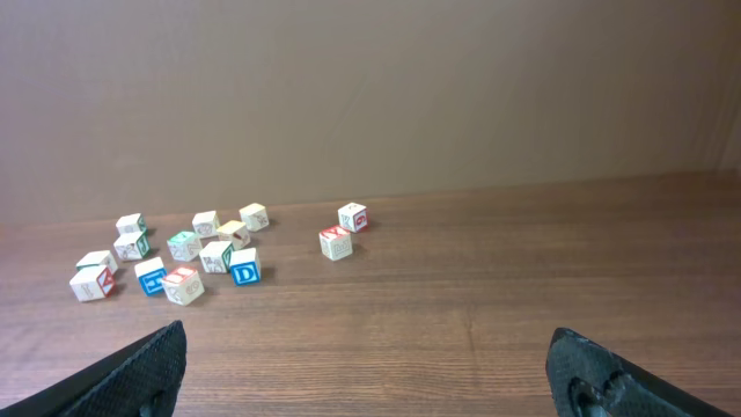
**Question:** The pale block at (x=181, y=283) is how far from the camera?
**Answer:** 16.3 inches

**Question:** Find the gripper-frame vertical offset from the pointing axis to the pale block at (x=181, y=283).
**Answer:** 7.0 inches down

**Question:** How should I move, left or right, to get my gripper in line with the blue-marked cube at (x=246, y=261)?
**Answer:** left

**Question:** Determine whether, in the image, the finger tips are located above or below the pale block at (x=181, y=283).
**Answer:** below

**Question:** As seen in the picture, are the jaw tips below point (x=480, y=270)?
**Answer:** yes

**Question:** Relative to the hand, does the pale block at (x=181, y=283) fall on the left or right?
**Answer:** left

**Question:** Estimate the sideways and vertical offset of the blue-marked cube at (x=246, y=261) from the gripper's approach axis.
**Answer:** 5.6 inches left; 6.6 inches down

